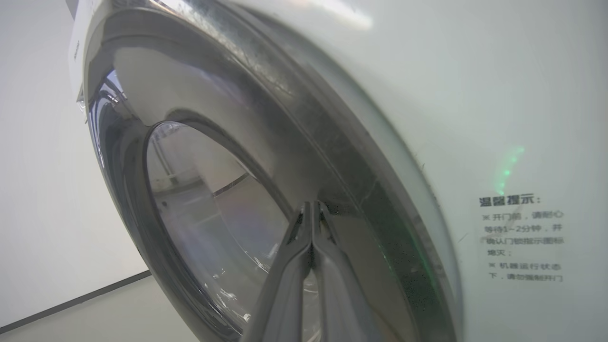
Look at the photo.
- 10 centimeters: is the spot at pixel x=460, y=59 farther than that from the camera?
1) No
2) Yes
- 1) No
- Using depth, how far is the white washing machine at x=474, y=118 from the spot at pixel x=441, y=14?
1) 3.6 centimeters
2) 10.0 centimeters
3) 2.1 centimeters
4) 6.0 centimeters
- 1) 3.6 centimeters
- What's the camera depth reading for the white washing machine at x=474, y=118?
1) 16.7 centimeters
2) 36.4 centimeters
3) 7.7 centimeters
- 3) 7.7 centimeters
- Find the distance between the spot at pixel x=441, y=14 and the camera.
1) 25.0 centimeters
2) 13.5 centimeters
3) 7.3 centimeters
- 3) 7.3 centimeters
